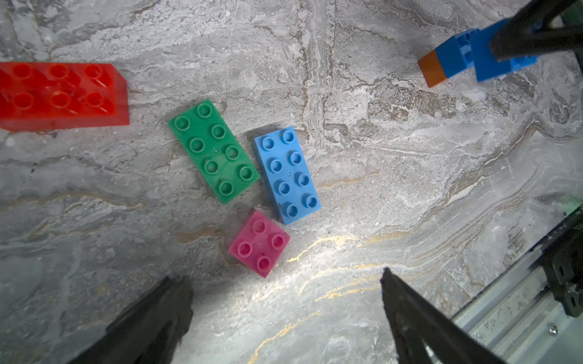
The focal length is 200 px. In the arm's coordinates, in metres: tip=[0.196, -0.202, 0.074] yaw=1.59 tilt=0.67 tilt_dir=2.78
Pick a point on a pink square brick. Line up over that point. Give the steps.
Pink square brick: pixel (259, 244)
Spot straight below the gripper: (269, 263)
Gap right in the image ≈ -0.007 m
Gap up in the image ≈ 0.011 m
Image right, in the arm's axes = (cos(yaw), sin(yaw)) = (cos(1.59), sin(1.59)) = (-0.019, 1.000)
Image up, in the arm's axes = (-sin(yaw), cos(yaw)) = (-1.000, -0.019)
Move = gap right × image right + gap up × image up = -0.007 × (-0.019, 1.000) + 0.011 × (-1.000, -0.019) = (-0.011, -0.007) m
New position = tip + move = (0.196, -0.202) + (-0.011, -0.007) = (0.185, -0.209) m
Length of the move = √((-0.011)² + (-0.007)²) = 0.013 m
Lined up already (within 0.02 m)? 0.013 < 0.02, so yes
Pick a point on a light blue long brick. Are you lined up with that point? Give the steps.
Light blue long brick: pixel (287, 174)
Spot straight below the gripper: (269, 263)
Gap right in the image ≈ 0.014 m
Gap up in the image ≈ 0.057 m
Image right, in the arm's axes = (cos(yaw), sin(yaw)) = (cos(1.59), sin(1.59)) = (-0.019, 1.000)
Image up, in the arm's axes = (-sin(yaw), cos(yaw)) = (-1.000, -0.019)
Move = gap right × image right + gap up × image up = 0.014 × (-0.019, 1.000) + 0.057 × (-1.000, -0.019) = (-0.057, 0.013) m
New position = tip + move = (0.196, -0.202) + (-0.057, 0.013) = (0.139, -0.189) m
Length of the move = √((-0.057)² + 0.013²) = 0.058 m
Lined up (within 0.02 m)? 0.058 ≥ 0.02, so no
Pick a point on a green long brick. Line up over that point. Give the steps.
Green long brick: pixel (215, 151)
Spot straight below the gripper: (269, 263)
Gap right in the image ≈ -0.038 m
Gap up in the image ≈ 0.069 m
Image right, in the arm's axes = (cos(yaw), sin(yaw)) = (cos(1.59), sin(1.59)) = (-0.019, 1.000)
Image up, in the arm's axes = (-sin(yaw), cos(yaw)) = (-1.000, -0.019)
Move = gap right × image right + gap up × image up = -0.038 × (-0.019, 1.000) + 0.069 × (-1.000, -0.019) = (-0.068, -0.039) m
New position = tip + move = (0.196, -0.202) + (-0.068, -0.039) = (0.128, -0.241) m
Length of the move = √((-0.068)² + (-0.039)²) = 0.078 m
Lined up already (within 0.02 m)? 0.078 ≥ 0.02, so no
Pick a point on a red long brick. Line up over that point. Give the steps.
Red long brick: pixel (59, 94)
Spot straight below the gripper: (269, 263)
Gap right in the image ≈ -0.122 m
Gap up in the image ≈ 0.094 m
Image right, in the arm's axes = (cos(yaw), sin(yaw)) = (cos(1.59), sin(1.59)) = (-0.019, 1.000)
Image up, in the arm's axes = (-sin(yaw), cos(yaw)) = (-1.000, -0.019)
Move = gap right × image right + gap up × image up = -0.122 × (-0.019, 1.000) + 0.094 × (-1.000, -0.019) = (-0.092, -0.124) m
New position = tip + move = (0.196, -0.202) + (-0.092, -0.124) = (0.104, -0.326) m
Length of the move = √((-0.092)² + (-0.124)²) = 0.154 m
Lined up already (within 0.02 m)? 0.154 ≥ 0.02, so no
